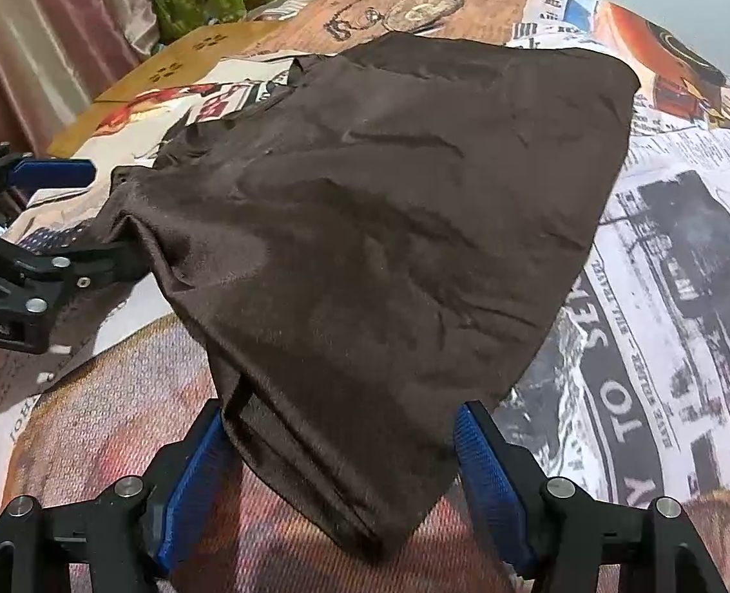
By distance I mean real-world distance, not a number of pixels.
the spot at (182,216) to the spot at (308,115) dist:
13 cm
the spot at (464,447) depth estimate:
10 cm
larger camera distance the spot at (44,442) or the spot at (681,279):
The spot at (681,279)
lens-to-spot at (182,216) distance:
14 cm
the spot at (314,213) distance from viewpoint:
16 cm
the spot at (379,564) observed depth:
9 cm
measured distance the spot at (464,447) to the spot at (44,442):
14 cm
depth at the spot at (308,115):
23 cm
